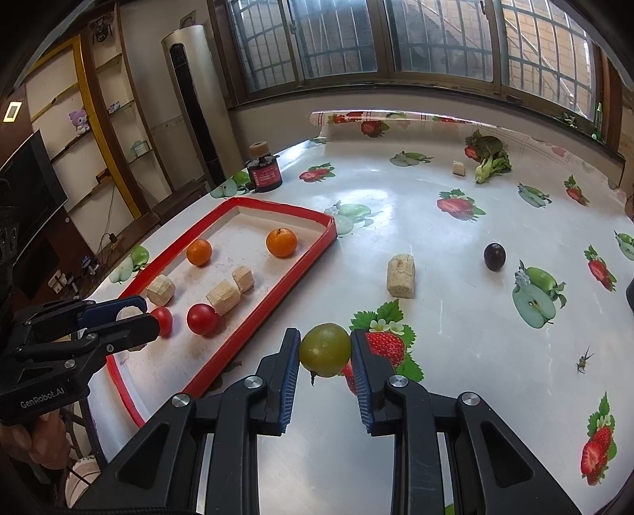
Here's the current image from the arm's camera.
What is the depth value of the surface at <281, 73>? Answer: That's 145.0cm.
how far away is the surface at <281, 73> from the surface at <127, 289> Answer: ~201.5cm
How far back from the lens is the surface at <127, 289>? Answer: Approximately 25.6cm.
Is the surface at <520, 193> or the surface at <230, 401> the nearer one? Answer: the surface at <230, 401>
